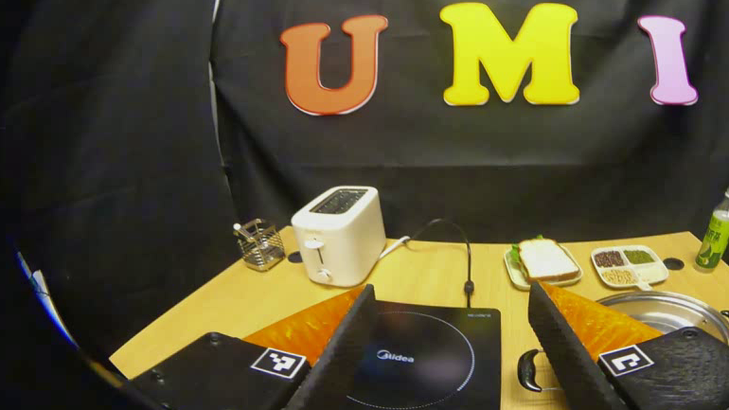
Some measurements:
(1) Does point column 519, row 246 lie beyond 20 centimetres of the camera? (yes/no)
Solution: yes
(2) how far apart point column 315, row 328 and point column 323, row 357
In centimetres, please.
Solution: about 2.3 centimetres
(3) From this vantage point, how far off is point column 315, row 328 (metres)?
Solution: about 0.116 metres
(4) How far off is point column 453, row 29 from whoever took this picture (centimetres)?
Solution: about 57.5 centimetres
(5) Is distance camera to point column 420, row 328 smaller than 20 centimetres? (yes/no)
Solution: no
